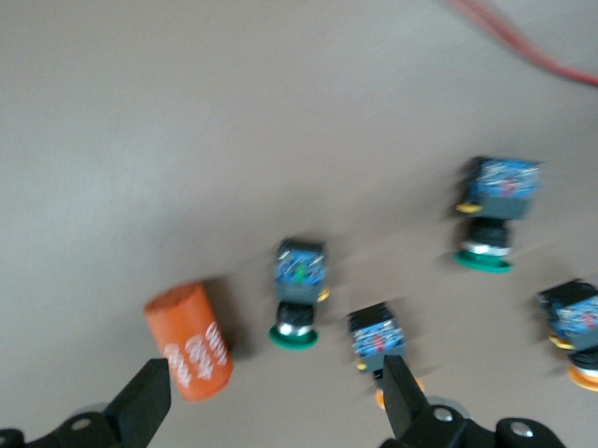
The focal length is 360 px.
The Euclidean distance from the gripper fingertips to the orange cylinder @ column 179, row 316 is 4.9 in.
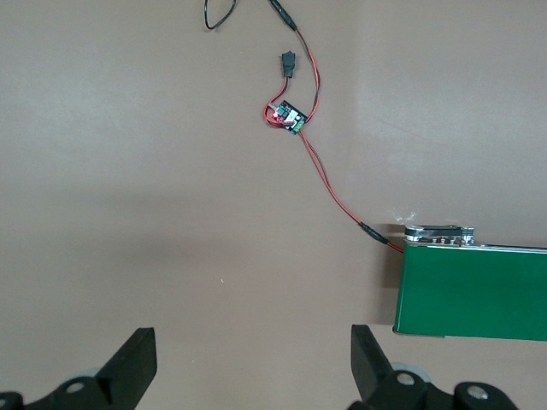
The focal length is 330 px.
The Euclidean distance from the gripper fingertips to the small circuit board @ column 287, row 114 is 17.0 in.
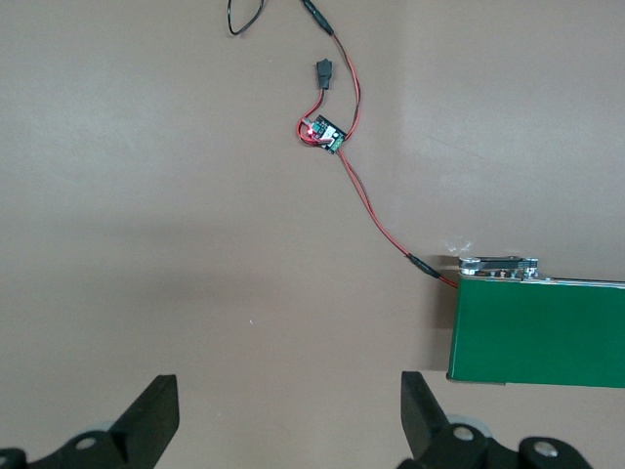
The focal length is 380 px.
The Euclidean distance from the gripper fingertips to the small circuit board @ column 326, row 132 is 17.0 in.
